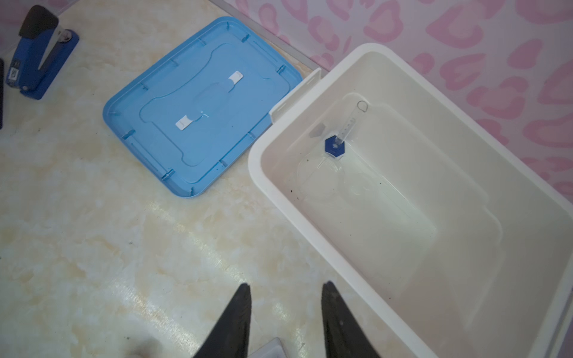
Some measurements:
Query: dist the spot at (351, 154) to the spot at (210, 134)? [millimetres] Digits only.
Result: 278
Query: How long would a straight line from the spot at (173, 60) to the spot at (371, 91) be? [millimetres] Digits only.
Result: 395
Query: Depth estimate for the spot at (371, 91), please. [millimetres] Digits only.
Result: 299
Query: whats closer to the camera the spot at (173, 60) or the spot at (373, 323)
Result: spot at (373, 323)
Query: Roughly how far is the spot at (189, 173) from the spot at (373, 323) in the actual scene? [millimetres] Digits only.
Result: 400
